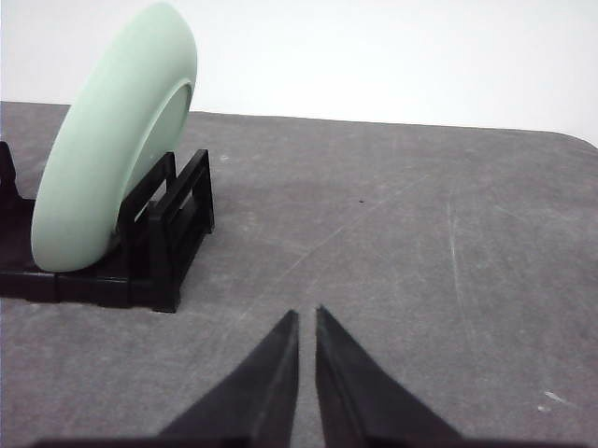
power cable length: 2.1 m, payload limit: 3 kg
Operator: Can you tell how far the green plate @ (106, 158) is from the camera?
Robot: 22.6 centimeters.
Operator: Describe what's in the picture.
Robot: A pale green plate stands in a black slotted rack at the left of a dark grey surface, with dark gripper fingers blurred at the bottom edge.
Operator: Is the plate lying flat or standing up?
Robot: Standing up, leaning a bit
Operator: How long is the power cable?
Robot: The power cable is 2.1 m long.
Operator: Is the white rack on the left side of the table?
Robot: There is a rack on the left, but it's black, not white.
